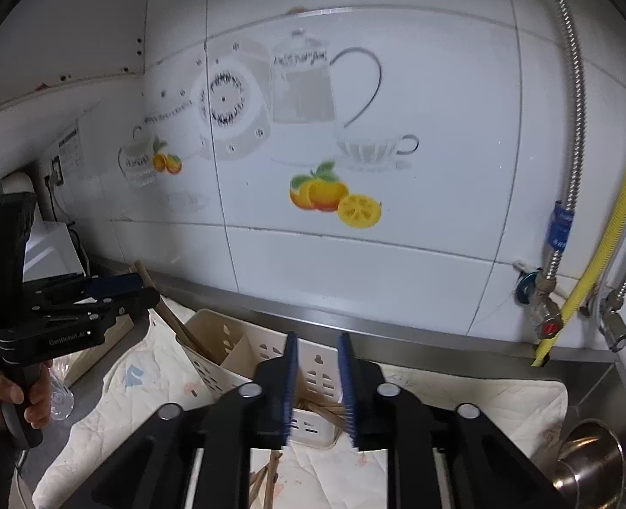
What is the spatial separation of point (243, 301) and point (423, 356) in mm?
259

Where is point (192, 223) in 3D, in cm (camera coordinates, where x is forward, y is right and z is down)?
(36.1, -17.6, -4.8)

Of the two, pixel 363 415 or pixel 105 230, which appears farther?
pixel 105 230

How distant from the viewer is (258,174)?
0.949 ft

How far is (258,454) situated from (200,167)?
376 millimetres

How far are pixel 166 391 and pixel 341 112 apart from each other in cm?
45.2

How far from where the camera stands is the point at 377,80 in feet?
0.660

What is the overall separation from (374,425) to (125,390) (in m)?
0.465

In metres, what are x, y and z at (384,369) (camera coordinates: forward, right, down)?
(0.318, 0.095, 0.150)

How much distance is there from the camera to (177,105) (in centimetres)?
27.5

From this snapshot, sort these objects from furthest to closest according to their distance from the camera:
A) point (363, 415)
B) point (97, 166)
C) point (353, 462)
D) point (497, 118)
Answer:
point (97, 166) > point (353, 462) > point (497, 118) > point (363, 415)

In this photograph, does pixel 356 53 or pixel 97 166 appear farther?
pixel 97 166

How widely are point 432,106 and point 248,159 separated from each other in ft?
0.660

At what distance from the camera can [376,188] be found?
25.3 cm

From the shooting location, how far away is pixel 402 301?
30.3 cm

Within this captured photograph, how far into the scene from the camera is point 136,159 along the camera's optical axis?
0.341 metres

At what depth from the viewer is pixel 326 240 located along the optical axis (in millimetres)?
300

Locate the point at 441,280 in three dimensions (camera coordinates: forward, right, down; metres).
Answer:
(0.272, 0.143, 0.027)

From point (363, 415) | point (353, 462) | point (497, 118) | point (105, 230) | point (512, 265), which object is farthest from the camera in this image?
point (105, 230)

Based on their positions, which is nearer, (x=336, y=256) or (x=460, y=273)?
(x=460, y=273)

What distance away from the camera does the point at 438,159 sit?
21.8cm

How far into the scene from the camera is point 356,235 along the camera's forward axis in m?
0.284

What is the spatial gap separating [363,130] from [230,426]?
0.247 metres
